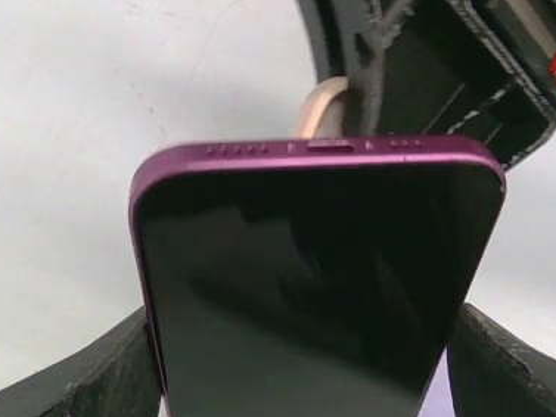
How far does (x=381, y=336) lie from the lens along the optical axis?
127 millimetres

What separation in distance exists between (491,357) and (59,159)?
1.204 feet

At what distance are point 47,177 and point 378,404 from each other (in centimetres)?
33.0

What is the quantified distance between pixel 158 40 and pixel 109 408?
1.241 ft

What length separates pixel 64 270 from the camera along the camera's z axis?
1.251 ft

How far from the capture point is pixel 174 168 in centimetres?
9.4

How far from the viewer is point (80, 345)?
361 mm

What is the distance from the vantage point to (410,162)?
9.7cm

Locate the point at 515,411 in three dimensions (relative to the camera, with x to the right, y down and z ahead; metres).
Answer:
(0.040, 0.034, 0.092)

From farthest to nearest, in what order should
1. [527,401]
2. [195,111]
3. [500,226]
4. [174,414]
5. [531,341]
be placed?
[195,111] > [500,226] > [531,341] > [174,414] > [527,401]

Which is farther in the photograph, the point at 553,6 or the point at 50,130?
the point at 50,130

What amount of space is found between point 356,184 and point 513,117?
0.10 meters

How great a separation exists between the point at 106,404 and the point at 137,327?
0.03 metres

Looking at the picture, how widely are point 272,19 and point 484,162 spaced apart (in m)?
0.37

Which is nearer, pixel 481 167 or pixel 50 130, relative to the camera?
pixel 481 167

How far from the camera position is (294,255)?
0.11 metres

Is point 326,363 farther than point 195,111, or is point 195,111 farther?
point 195,111

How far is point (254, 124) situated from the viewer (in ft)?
1.34

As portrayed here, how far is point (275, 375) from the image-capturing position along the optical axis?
13.1cm

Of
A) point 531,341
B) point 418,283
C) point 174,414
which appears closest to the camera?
point 418,283

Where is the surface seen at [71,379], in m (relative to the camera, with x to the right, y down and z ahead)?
(-0.035, 0.029, 0.098)

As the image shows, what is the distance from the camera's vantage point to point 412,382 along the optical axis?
0.454 ft

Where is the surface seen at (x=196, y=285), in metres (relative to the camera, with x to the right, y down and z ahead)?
(-0.015, 0.015, 0.111)
